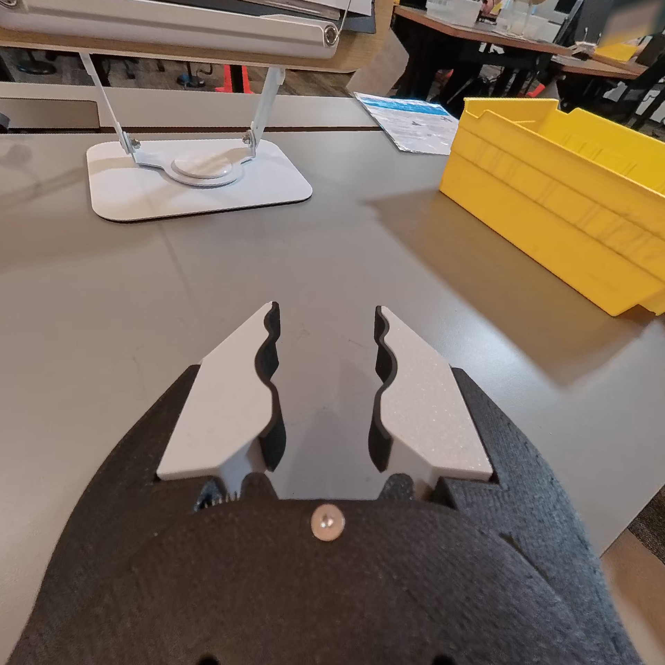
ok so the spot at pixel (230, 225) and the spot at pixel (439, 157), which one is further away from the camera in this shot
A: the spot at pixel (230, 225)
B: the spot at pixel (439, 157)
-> B
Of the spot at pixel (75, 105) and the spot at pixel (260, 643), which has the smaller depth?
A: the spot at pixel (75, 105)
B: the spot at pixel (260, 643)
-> B
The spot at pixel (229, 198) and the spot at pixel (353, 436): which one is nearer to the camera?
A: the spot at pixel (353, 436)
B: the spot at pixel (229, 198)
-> A
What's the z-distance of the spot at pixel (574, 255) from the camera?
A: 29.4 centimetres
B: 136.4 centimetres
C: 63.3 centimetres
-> A
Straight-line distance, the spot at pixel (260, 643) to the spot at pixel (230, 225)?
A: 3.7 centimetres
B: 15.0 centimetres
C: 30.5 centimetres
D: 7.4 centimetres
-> C
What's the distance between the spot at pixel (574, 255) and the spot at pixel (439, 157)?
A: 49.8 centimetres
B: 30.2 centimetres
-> B
